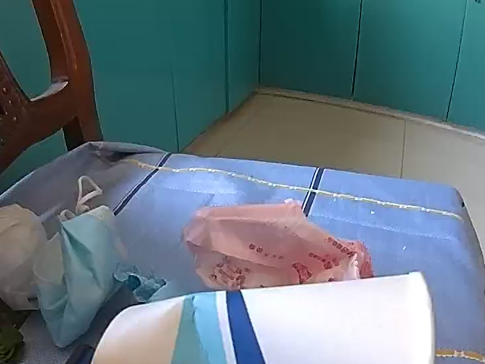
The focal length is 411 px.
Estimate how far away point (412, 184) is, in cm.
39.0
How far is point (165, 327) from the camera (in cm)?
10.9
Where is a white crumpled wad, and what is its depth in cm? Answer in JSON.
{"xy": [5, 252], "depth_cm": 23.1}
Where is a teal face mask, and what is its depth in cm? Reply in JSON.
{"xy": [81, 265], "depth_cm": 22.9}
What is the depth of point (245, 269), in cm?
24.6
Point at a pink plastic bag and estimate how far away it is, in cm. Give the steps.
Location: (268, 252)
Opposite edges: (189, 250), (343, 239)
Span in pixels = √((343 - 189)² + (250 - 239)²) = 154 px
True span ≈ 9.1 cm
Distance = focal length · true span / span in pixels = 411 · 9.1 / 154 = 24.3 cm
